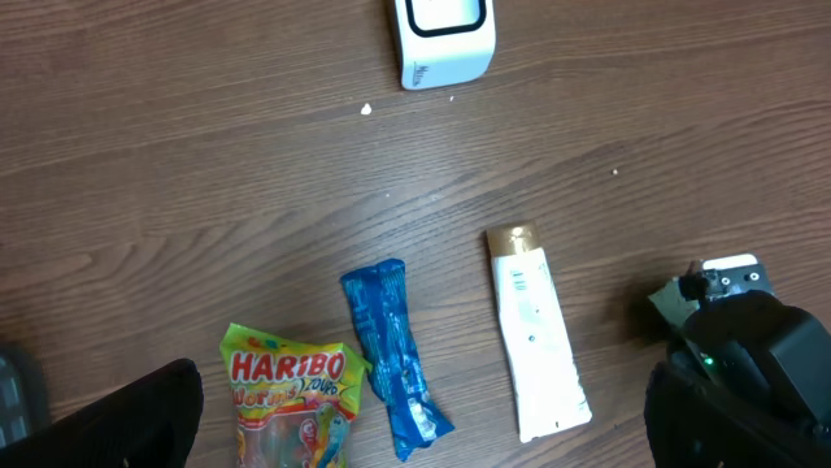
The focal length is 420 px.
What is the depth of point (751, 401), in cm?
25.6
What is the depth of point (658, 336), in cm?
45.2
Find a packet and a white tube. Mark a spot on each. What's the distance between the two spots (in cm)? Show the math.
Packet: at (295, 378), depth ≈ 36.3 cm
White tube: at (552, 404), depth ≈ 41.3 cm
Difference across the image ≈ 24.2 cm
Depth difference = 41.3 - 36.3 = 5.0 cm
Distance = √(difference across the image² + depth difference²) = √(24.2² + 5.0²) = 24.7 cm
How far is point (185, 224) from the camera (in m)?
0.395
